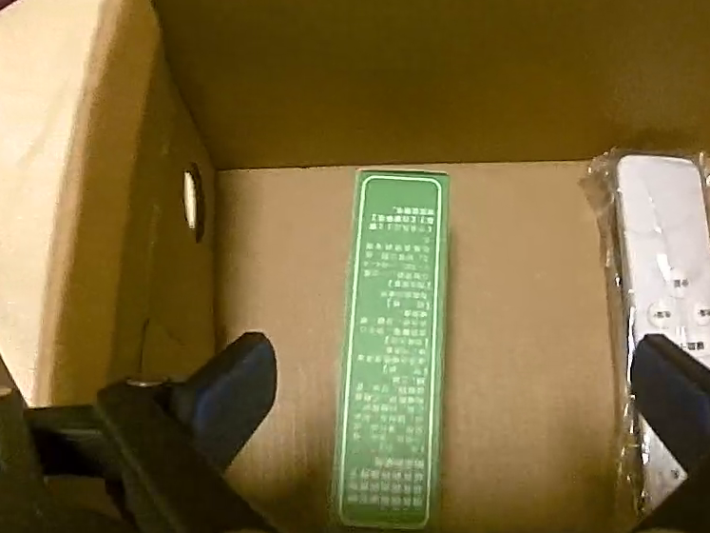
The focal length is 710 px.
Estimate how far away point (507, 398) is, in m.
0.25
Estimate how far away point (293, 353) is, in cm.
25.6
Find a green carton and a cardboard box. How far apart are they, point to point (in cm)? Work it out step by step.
Green carton: pixel (392, 347), depth: about 20.4 cm
Cardboard box: pixel (566, 43), depth: about 22.5 cm
Difference in the image plane: about 10.8 cm
Depth difference = 22.5 - 20.4 = 2.1 cm
Total distance = sqrt(difference in the image plane^2 + depth difference^2) = sqrt(10.8^2 + 2.1^2) = 11.0 cm
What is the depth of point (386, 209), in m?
0.22
